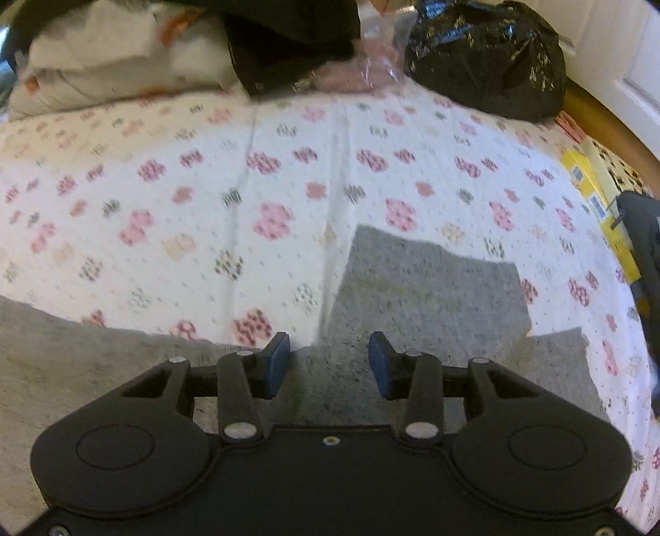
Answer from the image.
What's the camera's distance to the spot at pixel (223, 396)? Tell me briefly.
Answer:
The depth is 68 millimetres.
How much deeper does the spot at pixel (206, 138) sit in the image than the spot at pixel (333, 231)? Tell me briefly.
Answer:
Around 52 millimetres, I think.
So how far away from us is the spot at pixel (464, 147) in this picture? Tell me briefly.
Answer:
The camera is 327 millimetres from the spot at pixel (464, 147).
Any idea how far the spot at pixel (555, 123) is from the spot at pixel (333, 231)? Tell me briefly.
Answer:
That's roughly 617 millimetres.
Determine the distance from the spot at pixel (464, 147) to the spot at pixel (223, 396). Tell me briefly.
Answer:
Just about 365 millimetres.
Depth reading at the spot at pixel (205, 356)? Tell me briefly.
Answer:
Approximately 146 millimetres.
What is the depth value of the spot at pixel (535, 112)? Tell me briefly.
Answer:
It's roughly 424 millimetres from the lens.
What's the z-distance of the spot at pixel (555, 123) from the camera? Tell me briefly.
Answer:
About 479 millimetres from the camera.
